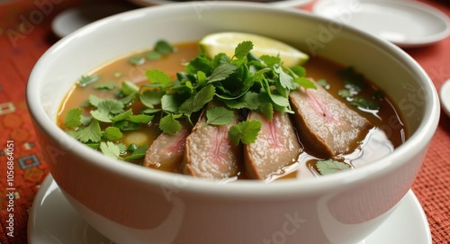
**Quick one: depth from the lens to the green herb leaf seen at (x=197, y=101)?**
353 mm

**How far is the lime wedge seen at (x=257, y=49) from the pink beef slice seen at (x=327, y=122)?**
86 mm

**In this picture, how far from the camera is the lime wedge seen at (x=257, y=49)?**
431 mm

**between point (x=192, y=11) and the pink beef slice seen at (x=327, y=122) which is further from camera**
point (x=192, y=11)

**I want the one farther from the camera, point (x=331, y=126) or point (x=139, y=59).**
point (x=139, y=59)

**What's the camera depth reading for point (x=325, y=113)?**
366 mm

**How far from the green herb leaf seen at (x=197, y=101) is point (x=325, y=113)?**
61 mm

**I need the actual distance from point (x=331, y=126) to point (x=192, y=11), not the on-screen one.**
123 mm

